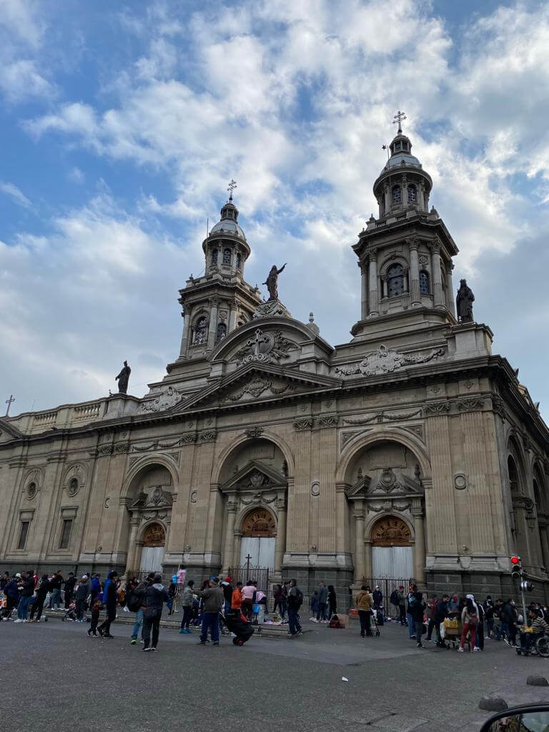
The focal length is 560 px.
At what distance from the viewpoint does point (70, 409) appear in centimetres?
4300

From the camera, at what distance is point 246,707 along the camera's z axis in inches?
301

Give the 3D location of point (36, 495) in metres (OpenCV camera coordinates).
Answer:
(-17.43, 9.51, 41.09)

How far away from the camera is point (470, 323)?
28797 millimetres

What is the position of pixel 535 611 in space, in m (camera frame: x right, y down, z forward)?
(7.79, 7.32, 16.70)

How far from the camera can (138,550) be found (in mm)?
36250

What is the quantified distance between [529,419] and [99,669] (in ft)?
95.0

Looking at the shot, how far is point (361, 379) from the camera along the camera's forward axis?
30.4 metres

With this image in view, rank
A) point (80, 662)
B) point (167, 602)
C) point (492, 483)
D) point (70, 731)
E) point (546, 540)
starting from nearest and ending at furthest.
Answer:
point (70, 731)
point (80, 662)
point (167, 602)
point (492, 483)
point (546, 540)

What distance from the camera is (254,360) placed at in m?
34.5

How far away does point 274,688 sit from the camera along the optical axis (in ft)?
29.8

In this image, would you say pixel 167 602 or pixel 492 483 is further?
pixel 492 483

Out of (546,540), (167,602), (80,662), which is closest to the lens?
(80,662)

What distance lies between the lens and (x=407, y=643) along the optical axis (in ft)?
58.8

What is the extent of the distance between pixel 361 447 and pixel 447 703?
20991 millimetres

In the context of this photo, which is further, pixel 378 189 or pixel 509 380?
pixel 378 189

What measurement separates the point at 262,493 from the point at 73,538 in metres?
14.3

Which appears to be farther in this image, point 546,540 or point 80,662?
point 546,540

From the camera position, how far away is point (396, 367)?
98.6ft

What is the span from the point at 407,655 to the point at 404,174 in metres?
36.3

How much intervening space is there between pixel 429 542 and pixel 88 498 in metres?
23.5

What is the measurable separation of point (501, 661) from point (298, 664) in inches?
240

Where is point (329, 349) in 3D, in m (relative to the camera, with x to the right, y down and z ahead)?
(3.45, -1.00, 34.91)
